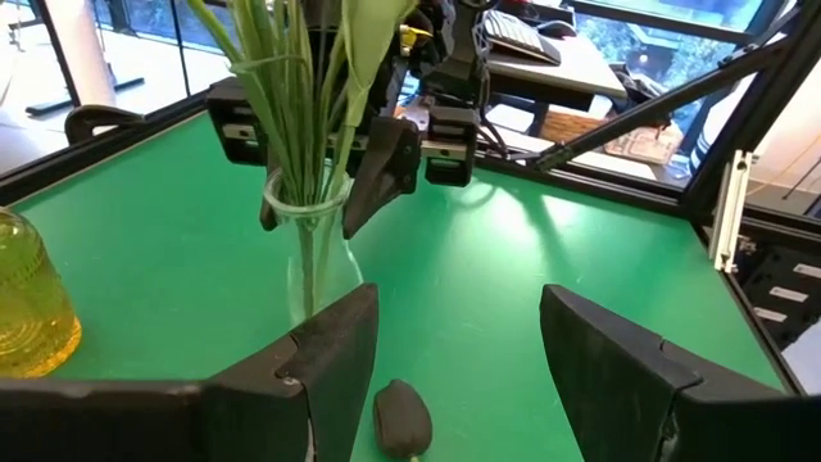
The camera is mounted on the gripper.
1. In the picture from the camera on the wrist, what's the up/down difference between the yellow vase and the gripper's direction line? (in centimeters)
8 down
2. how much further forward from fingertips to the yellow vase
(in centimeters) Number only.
12
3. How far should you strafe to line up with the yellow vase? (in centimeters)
24 left
